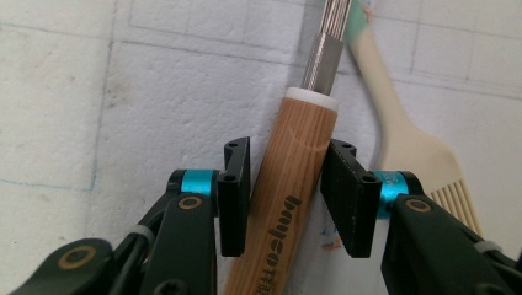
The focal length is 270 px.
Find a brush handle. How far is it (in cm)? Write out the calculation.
Pixel: (305, 121)
Edges: (255, 188), (309, 204)
Span in pixels = √((309 - 255)² + (204 - 188)²) = 56 px
Physical span ≈ 1.7 cm
Depth = focal length × physical span / span in pixels = 270 × 1.7 / 56 = 8.2 cm
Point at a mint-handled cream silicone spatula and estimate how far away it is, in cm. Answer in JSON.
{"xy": [414, 153], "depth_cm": 10.9}
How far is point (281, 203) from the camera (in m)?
0.080
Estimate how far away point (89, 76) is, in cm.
11.0
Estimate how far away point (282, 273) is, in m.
0.082
